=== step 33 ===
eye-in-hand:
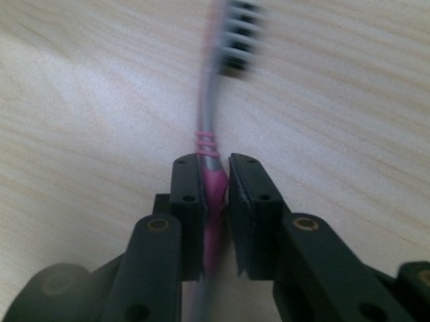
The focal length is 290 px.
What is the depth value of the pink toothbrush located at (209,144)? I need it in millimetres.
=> 108 millimeters
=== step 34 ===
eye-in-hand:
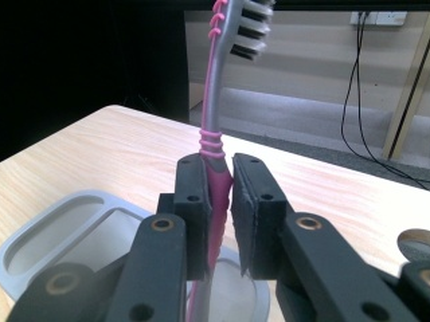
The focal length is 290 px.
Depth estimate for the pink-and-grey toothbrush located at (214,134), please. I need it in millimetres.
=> 94 millimeters
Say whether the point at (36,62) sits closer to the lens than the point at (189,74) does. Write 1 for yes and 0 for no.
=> 1
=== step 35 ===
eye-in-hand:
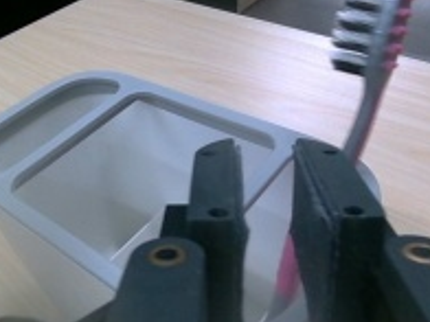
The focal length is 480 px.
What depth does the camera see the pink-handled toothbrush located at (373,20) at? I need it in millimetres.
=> 94 millimeters
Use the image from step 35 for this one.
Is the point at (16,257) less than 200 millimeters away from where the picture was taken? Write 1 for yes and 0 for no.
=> 0
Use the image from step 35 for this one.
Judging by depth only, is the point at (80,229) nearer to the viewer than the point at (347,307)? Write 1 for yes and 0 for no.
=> 0
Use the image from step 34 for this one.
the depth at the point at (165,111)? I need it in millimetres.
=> 1536 millimeters
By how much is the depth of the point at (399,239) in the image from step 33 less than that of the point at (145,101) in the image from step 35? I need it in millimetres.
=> 86 millimeters
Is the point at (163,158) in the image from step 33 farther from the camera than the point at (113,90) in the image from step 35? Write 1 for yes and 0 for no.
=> 0
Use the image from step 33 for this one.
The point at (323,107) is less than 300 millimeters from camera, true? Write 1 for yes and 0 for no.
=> 1
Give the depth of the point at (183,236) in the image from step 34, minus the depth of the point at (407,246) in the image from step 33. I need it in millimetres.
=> -50 millimeters
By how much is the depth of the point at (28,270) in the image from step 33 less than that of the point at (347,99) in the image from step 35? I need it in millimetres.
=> 255 millimeters
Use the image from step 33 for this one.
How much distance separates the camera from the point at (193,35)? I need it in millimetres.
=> 121 millimeters
